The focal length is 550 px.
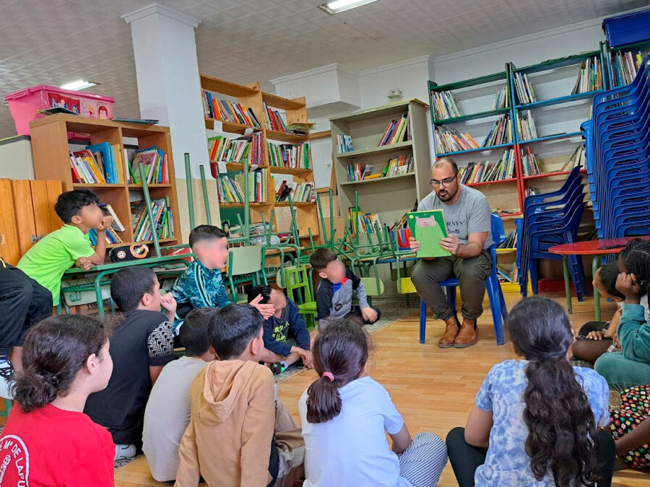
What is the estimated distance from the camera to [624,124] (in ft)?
12.6

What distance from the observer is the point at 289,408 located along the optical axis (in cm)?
256

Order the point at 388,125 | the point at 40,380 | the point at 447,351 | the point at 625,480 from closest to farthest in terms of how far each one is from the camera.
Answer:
the point at 40,380
the point at 625,480
the point at 447,351
the point at 388,125

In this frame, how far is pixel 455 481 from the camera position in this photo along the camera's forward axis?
5.64ft

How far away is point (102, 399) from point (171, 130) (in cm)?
268

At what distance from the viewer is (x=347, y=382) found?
1.43m

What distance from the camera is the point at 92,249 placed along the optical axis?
3.08 metres

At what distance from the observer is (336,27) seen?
5308 millimetres

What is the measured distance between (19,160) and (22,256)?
100 cm

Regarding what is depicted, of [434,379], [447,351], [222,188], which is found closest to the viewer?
[434,379]

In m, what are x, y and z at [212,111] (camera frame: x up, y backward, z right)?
(1.17, -4.91, -0.99)

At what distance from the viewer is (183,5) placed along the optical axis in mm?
4402

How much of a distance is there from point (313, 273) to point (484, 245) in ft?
6.75

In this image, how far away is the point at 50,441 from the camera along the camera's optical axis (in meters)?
1.12

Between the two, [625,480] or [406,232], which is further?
[406,232]

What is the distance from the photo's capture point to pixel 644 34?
5107mm

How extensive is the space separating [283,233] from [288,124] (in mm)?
1528

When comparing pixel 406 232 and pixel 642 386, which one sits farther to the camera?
pixel 406 232

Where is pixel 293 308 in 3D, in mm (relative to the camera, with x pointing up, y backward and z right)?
(-397, -3378, -191)

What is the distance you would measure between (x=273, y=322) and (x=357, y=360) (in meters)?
1.73

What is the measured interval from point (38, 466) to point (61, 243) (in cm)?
206

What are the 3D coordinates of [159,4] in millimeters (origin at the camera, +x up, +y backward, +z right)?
(1869, -4357, -1288)

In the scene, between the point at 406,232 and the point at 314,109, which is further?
the point at 314,109
